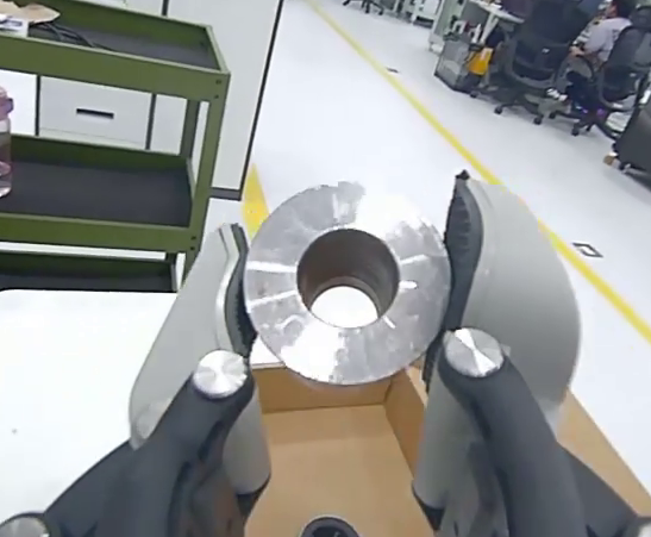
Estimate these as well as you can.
distance from camera to the spot at pixel 387,95: 3.5 meters
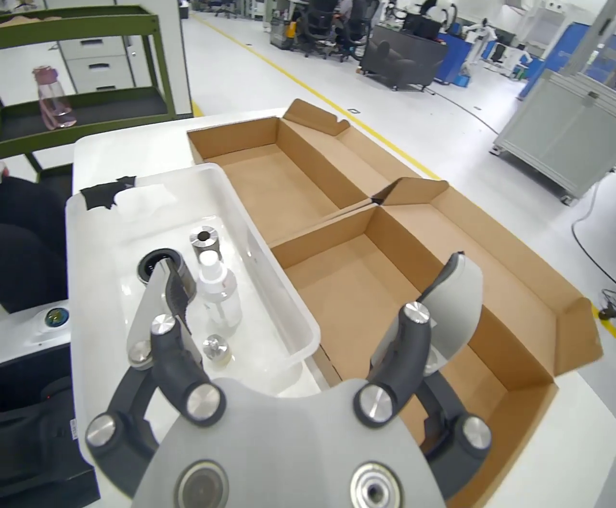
distance from camera to the spot at pixel 269,31: 4.0 meters
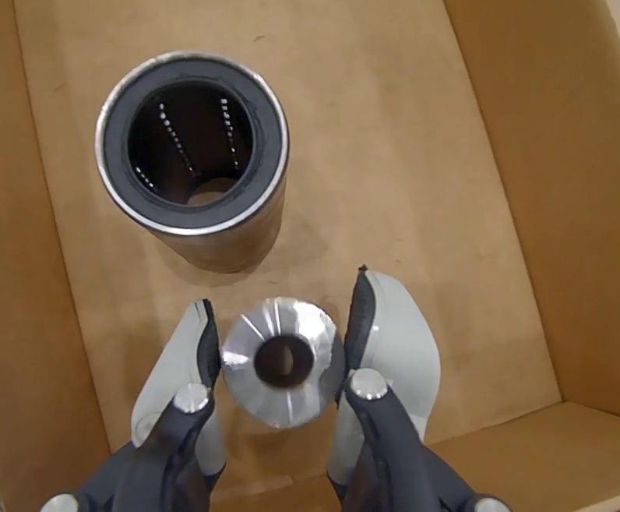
distance from camera to the spot at pixel 92,12: 0.2 meters
